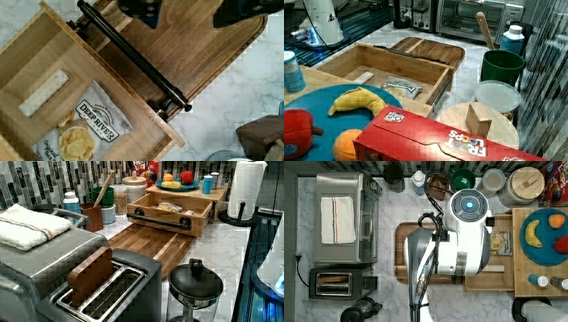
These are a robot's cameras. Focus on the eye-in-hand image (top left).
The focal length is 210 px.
**Distance, the drawer seen at (66, 87) to the white block seen at (43, 92)? No need to be exact.**
approximately 5 cm

**longest dimension the white block seen at (43, 92)
No need to be exact.**
approximately 11 cm

**Find the true width of the white block seen at (43, 92). No need to be exact.**
approximately 3 cm

